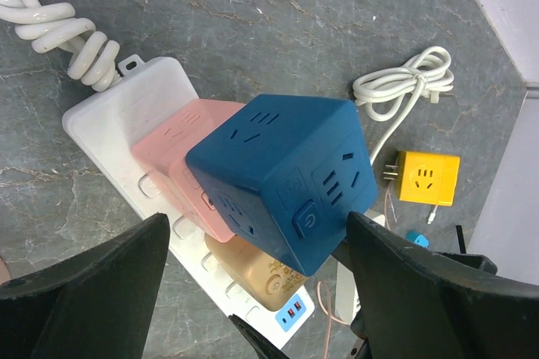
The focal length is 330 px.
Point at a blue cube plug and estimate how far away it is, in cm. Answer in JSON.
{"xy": [280, 167], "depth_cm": 10.9}
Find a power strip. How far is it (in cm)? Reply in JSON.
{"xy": [121, 112], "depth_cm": 19.1}
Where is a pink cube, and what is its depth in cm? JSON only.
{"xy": [159, 151], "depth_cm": 17.5}
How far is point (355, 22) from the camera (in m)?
0.325
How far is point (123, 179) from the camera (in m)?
0.201
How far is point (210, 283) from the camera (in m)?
0.263
